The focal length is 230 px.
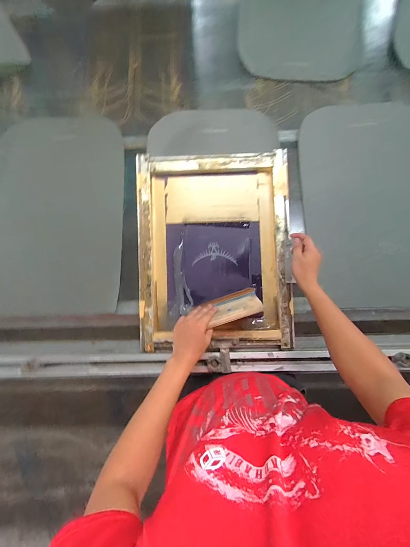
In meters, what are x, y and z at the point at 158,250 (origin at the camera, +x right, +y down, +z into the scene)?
(-0.134, -0.067, 0.676)

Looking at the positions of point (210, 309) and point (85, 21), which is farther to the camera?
point (85, 21)

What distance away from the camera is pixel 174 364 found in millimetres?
495

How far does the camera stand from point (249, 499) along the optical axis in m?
0.210

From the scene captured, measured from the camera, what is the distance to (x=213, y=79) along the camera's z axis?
2.564 feet

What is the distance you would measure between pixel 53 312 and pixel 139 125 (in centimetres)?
66.4

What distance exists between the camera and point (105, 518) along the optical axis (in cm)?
26.5

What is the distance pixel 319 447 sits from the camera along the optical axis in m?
0.247

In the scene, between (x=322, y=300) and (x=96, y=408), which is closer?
(x=322, y=300)

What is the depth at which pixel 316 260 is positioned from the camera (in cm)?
53.0

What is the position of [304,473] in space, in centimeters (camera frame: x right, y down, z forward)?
(9.7, 19.4, 22.7)

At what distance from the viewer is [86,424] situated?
1.404 meters

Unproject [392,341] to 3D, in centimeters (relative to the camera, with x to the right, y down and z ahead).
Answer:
(52.6, 19.0, 65.4)

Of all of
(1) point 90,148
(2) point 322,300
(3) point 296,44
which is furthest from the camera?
(3) point 296,44

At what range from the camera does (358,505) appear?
0.192 m

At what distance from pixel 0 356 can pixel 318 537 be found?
0.845 metres

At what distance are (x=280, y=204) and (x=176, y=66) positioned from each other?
0.598m

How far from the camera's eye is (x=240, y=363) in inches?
25.22

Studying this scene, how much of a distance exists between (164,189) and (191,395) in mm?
566

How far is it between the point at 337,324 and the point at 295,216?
0.367 meters

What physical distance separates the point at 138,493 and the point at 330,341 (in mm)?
424

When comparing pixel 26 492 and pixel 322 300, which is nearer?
pixel 322 300

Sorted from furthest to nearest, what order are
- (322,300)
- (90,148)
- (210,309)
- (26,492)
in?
(26,492) → (90,148) → (210,309) → (322,300)
